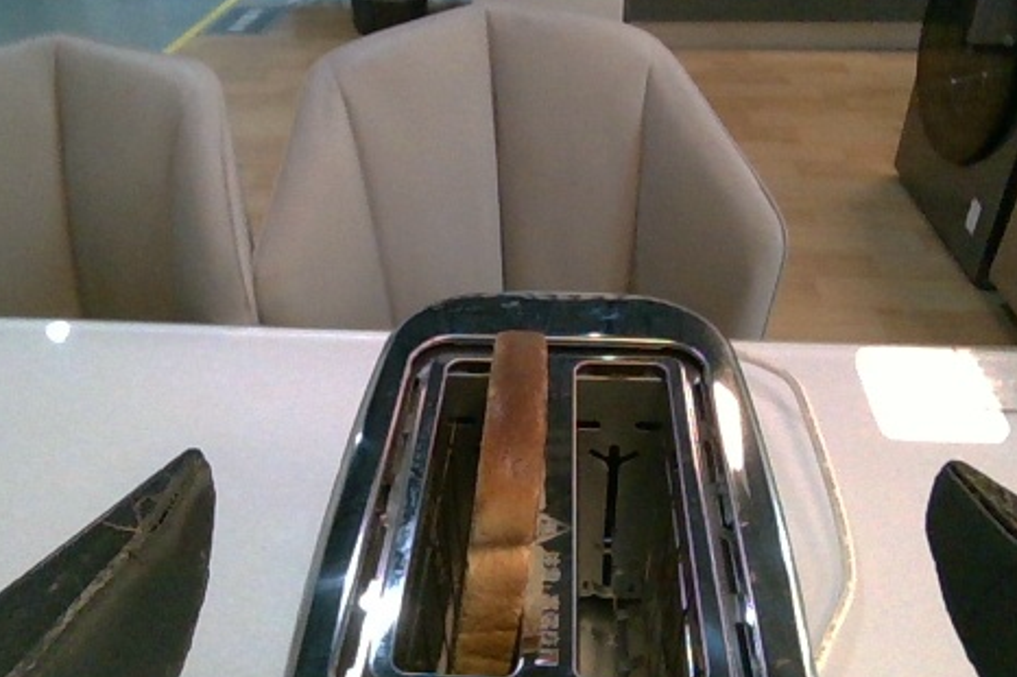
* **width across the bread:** 2.0 cm
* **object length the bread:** 11.4 cm
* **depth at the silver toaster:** 27.8 cm
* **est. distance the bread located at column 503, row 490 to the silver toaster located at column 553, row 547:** 3.7 cm
